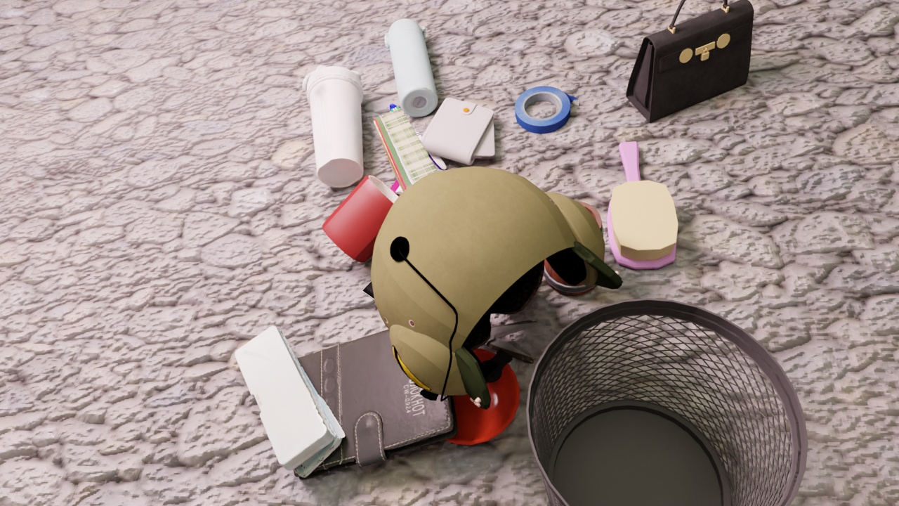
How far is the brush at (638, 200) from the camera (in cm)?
91.3
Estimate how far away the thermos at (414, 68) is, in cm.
113.1
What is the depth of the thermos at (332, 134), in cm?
105.5
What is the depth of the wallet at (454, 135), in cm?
103.0
